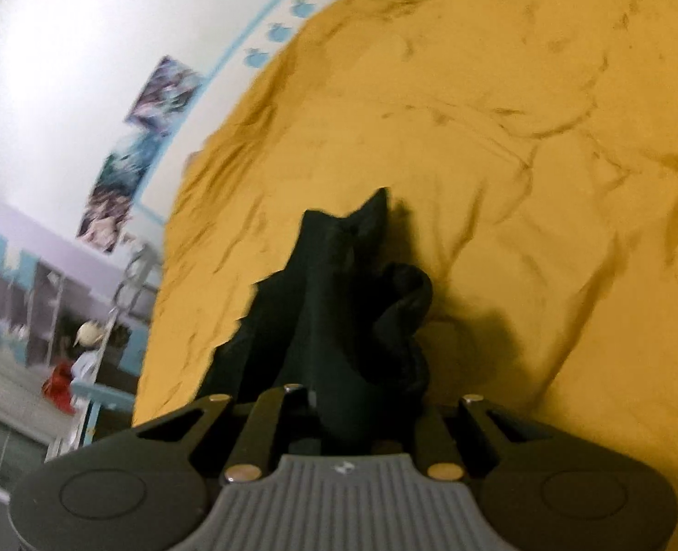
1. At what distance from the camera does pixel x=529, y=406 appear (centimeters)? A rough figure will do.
I'd say 15 cm.
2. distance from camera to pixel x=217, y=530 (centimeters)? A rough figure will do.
Estimated at 4 cm.
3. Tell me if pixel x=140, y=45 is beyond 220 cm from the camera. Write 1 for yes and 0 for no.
0
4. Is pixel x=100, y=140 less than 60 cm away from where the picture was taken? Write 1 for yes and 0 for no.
0
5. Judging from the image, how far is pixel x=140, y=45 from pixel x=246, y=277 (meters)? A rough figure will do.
Just about 1.57 m.
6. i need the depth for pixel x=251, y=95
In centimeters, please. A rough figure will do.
Depth: 125 cm.
